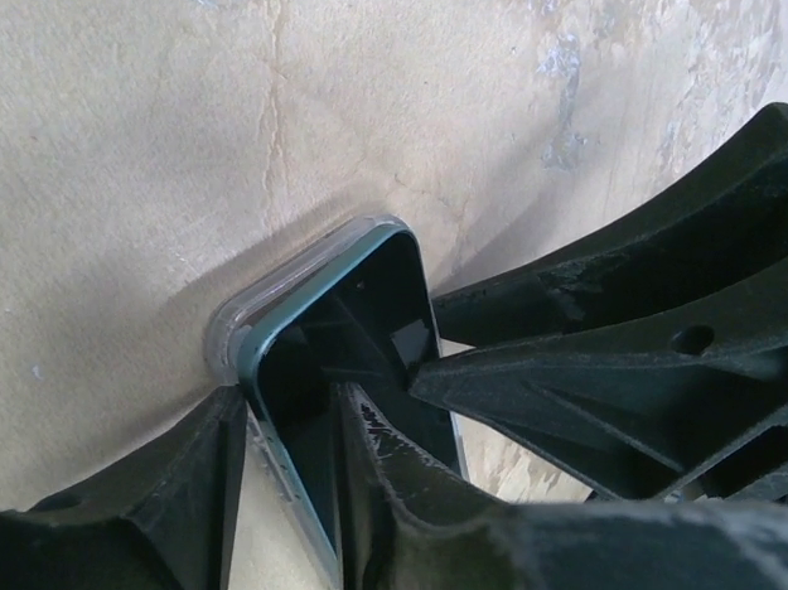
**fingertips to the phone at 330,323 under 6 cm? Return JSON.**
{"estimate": true}

